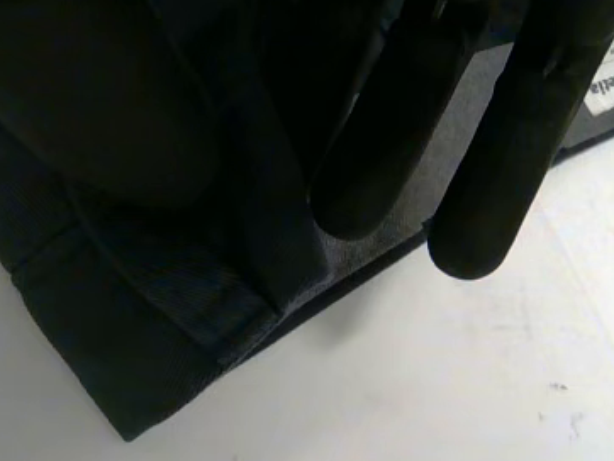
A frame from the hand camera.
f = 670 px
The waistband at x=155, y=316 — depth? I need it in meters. 0.119 m
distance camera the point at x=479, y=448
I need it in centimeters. 17.3 cm
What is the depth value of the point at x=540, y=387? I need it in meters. 0.193 m
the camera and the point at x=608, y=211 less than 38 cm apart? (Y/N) Y
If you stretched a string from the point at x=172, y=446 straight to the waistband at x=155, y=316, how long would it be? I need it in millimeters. 30 mm
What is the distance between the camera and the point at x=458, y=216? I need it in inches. 4.9 in
